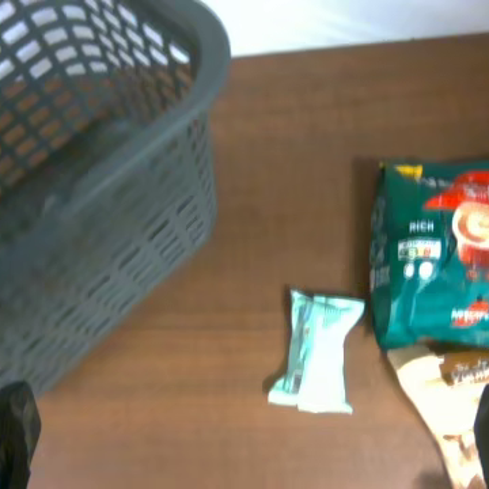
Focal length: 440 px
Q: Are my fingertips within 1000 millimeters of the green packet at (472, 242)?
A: yes
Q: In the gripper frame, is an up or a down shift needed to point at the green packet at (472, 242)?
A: down
